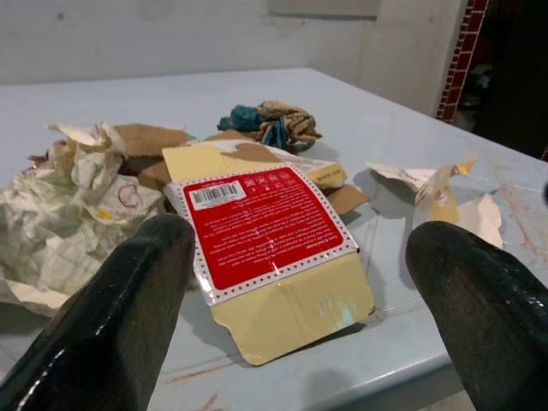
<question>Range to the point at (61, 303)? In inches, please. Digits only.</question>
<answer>6.0</answer>
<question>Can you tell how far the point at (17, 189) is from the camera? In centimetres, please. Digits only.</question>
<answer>20.5</answer>
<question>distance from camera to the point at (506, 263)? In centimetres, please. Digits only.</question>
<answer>7.1</answer>
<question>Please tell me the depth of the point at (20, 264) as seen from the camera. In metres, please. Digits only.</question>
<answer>0.183</answer>
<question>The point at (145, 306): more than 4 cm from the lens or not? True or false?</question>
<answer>true</answer>
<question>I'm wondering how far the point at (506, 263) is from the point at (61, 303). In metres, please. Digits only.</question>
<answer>0.166</answer>
